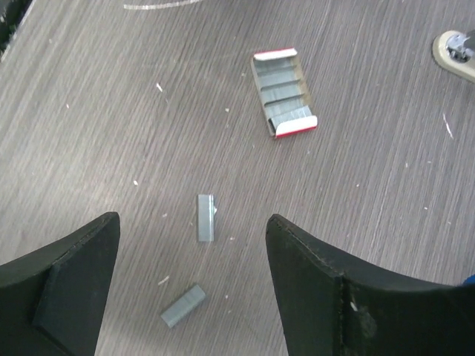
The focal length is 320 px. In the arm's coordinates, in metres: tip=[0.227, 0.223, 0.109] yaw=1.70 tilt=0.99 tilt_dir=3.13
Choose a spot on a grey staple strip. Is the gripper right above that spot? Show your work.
Grey staple strip: pixel (194, 296)
Spot straight below the gripper: (164, 218)
Offset right in the picture ≈ 0.024 m
Offset up in the picture ≈ -0.059 m
Picture right, in the arm's axes = (cos(yaw), sin(yaw)) = (cos(1.70), sin(1.70)) = (-0.129, 0.992)
Picture up, in the arm's axes = (-sin(yaw), cos(yaw)) = (-0.992, -0.129)
Move = offset right × picture right + offset up × picture up = 0.024 × (-0.129, 0.992) + (-0.059) × (-0.992, -0.129) = (0.055, 0.031) m
Target = tip + move = (0.227, 0.223) + (0.055, 0.031) = (0.282, 0.254) m
Distance to move = √(0.055² + 0.031²) = 0.063 m
Lined up (within 0.02 m)? 0.063 ≥ 0.02, so no
